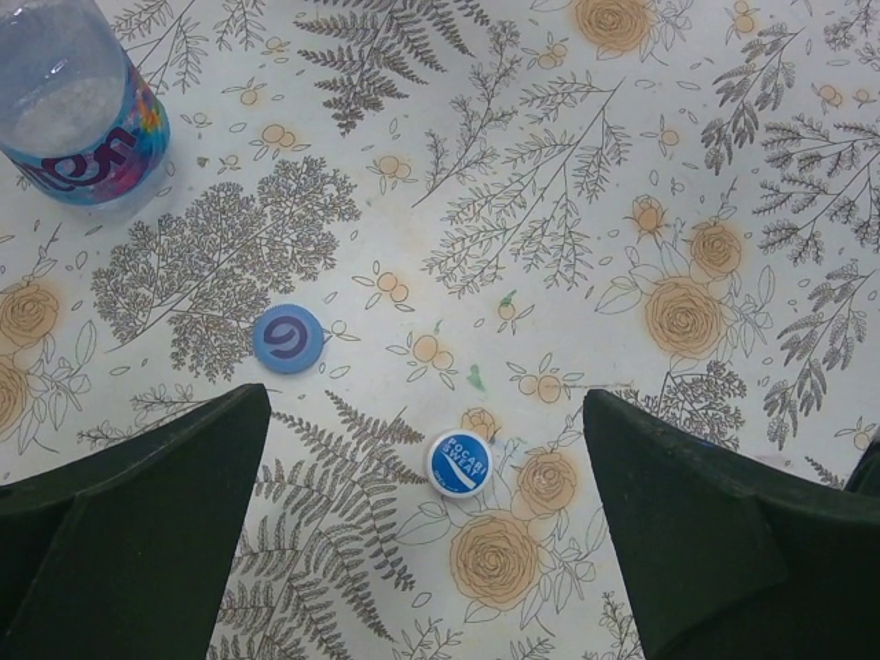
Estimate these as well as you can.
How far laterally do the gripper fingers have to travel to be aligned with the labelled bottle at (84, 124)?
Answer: Left: 12 cm.
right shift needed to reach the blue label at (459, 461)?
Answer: Yep.
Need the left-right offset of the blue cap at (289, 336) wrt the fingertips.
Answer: Left: 6 cm.
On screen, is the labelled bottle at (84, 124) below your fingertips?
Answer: Nope.
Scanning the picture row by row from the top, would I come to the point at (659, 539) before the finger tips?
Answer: Nope.
